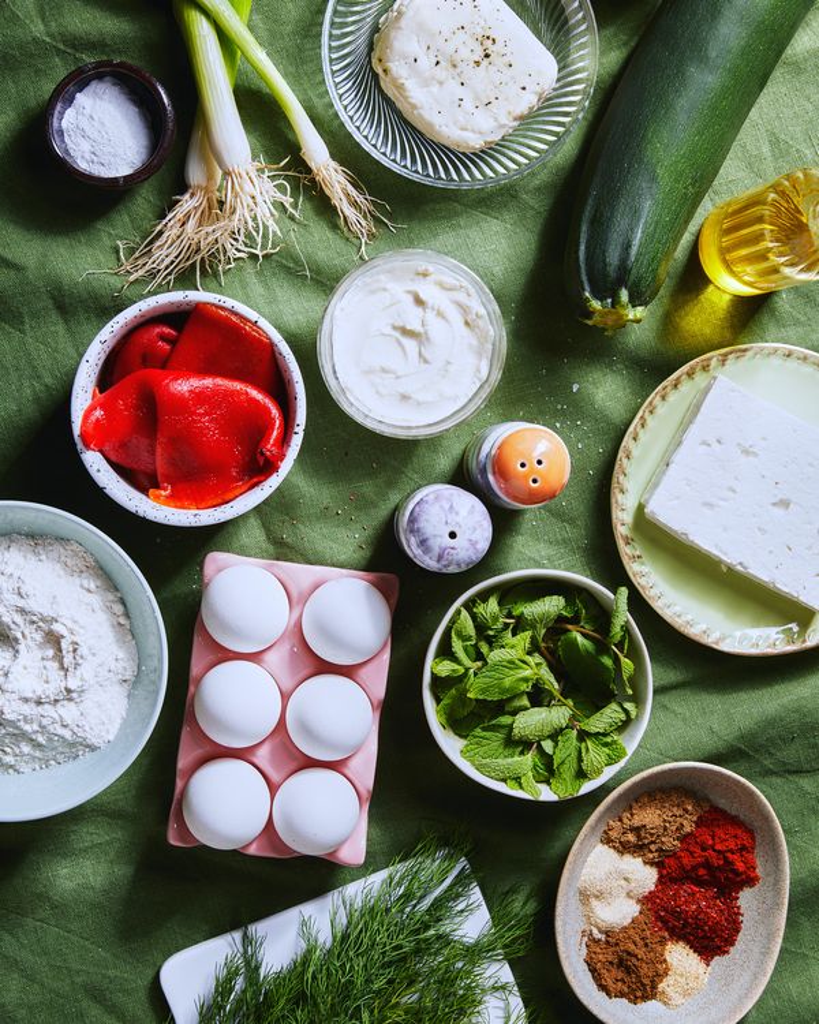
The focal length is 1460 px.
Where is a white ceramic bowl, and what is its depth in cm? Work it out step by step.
Pixel: (112, 474)
Edges: (93, 343), (281, 479)
Apparent size = √((281 - 93)² + (479 - 343)²) = 232 px
True size ≈ 11.6 cm
Depth = focal length · true size / apparent size = 1460 · 11.6 / 232 = 73.0 cm
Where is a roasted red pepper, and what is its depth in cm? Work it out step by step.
Pixel: (189, 434)
Edges: (83, 415), (283, 451)
Apparent size = √((283 - 83)² + (451 - 415)²) = 203 px
True size ≈ 10.2 cm
Depth = focal length · true size / apparent size = 1460 · 10.2 / 203 = 73.4 cm
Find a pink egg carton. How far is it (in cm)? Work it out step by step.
Pixel: (288, 677)
Edges: (261, 855), (305, 565)
Apparent size = √((305 - 261)² + (855 - 565)²) = 293 px
True size ≈ 15.7 cm
Depth = focal length · true size / apparent size = 1460 · 15.7 / 293 = 78.2 cm
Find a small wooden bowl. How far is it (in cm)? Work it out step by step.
Pixel: (139, 92)
Edges: (45, 108), (175, 127)
Apparent size = √((175 - 45)² + (127 - 108)²) = 131 px
True size ≈ 6.8 cm
Depth = focal length · true size / apparent size = 1460 · 6.8 / 131 = 75.8 cm
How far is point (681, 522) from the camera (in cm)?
79.7
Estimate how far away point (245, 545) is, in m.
0.803
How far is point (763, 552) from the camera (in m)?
0.806
